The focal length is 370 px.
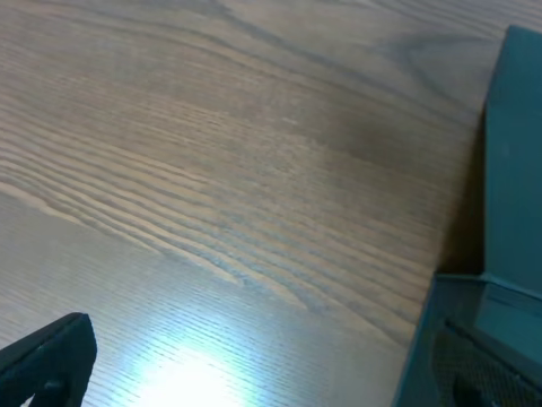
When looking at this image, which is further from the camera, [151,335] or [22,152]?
[22,152]

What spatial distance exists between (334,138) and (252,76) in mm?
99

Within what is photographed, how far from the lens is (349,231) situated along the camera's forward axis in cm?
32.4

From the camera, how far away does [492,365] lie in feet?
0.23

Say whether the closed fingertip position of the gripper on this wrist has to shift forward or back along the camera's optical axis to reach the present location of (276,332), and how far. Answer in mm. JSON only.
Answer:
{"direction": "forward", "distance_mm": 218}

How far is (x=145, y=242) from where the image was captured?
33.1cm

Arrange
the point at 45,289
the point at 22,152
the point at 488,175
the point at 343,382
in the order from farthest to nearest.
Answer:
the point at 22,152, the point at 45,289, the point at 343,382, the point at 488,175

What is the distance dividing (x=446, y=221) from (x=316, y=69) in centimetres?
18.1

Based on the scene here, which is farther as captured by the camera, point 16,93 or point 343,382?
point 16,93

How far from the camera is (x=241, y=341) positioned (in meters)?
0.31

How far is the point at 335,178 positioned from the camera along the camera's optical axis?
33.2cm

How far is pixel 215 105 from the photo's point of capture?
1.143 feet

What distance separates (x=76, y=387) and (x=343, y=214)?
266mm

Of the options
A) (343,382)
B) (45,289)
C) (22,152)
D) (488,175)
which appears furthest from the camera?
(22,152)

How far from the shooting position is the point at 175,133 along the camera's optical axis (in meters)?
0.35

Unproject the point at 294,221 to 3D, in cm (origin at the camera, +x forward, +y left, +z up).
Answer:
(32.7, -2.0, -1.6)

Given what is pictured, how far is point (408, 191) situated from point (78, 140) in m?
0.31

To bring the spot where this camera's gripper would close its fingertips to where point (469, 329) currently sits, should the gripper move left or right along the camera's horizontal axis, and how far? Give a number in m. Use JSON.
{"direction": "right", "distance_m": 0.049}

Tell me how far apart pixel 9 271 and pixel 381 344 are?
0.34 meters

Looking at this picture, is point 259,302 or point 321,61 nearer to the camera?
point 259,302

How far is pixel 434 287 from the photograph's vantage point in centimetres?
30.9

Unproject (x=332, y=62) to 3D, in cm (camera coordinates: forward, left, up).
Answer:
(35.0, -5.8, 13.4)

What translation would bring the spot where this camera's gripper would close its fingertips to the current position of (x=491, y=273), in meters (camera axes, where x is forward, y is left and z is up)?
(0.136, -0.142, -0.009)

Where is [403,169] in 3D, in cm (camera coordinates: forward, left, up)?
(33.0, -11.8, 3.1)

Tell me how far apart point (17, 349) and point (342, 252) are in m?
0.28

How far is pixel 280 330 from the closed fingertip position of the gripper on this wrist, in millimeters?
231

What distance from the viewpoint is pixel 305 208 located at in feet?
1.08
